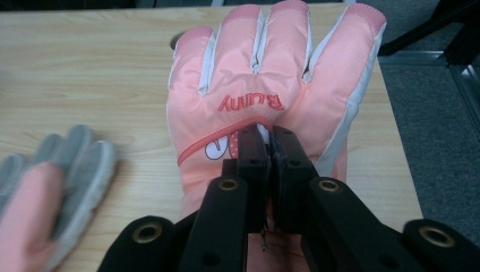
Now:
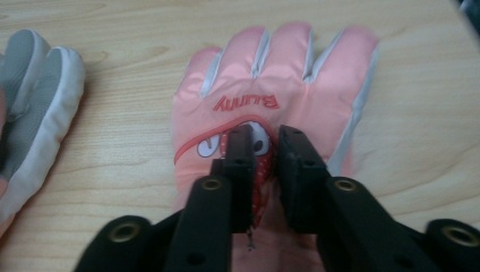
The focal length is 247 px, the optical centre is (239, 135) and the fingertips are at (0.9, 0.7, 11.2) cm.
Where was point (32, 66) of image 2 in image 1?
[81, 153]
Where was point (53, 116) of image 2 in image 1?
[92, 195]
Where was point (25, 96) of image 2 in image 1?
[74, 176]
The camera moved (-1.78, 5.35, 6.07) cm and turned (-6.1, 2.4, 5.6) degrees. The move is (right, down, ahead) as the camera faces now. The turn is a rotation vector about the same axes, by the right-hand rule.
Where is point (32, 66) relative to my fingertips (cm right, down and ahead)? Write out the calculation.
In image 1: (81, 153)
Lens distortion: small
Corrected for the turn = (81, 153) rotated by (6.1, -2.4, -5.6) degrees = (68, 143)
Disparity in y = 143 - 66 = 77 px
Pixels from centre = 143 - 135 = 8 px
Depth = (focal length × move down - pixels from centre × move ahead) / disparity = (247 × 5.35 - 8 × 6.07) / 77 = (1321.45 - 48.56) / 77 = 1272.89 / 77 = 16.5 cm
Right of the camera ≈ -14.0 cm
Down from the camera ≈ -4.7 cm
From the fingertips = (right, down, depth) - fingertips = (-14.0, -4.7, 16.5) - (0.9, 0.7, 11.2) = (-14.9, -5.4, 5.3) cm
Is that point where the fingertips would close? no
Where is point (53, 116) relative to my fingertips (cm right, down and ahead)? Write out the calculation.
In image 1: (92, 195)
Lens distortion: small
Corrected for the turn = (92, 195) rotated by (6.1, -2.4, -5.6) degrees = (87, 183)
Disparity in y = 183 - 116 = 67 px
Pixels from centre = 183 - 135 = 48 px
Depth = (focal length × move down - pixels from centre × move ahead) / disparity = (247 × 5.35 - 48 × 6.07) / 67 = (1321.45 - 291.36) / 67 = 1030.09 / 67 = 15.4 cm
Right of the camera = (x - centre x) × depth / focal length = (53 - 239) × 15.4 / 247 = -11.6 cm
Down from the camera = (y - centre y) × depth / focal length = (116 - 135) × 15.4 / 247 = -1.2 cm
From the fingertips = (right, down, depth) - fingertips = (-11.6, -1.2, 15.4) - (0.9, 0.7, 11.2) = (-12.5, -1.9, 4.2) cm
Is that point where the fingertips would close? no
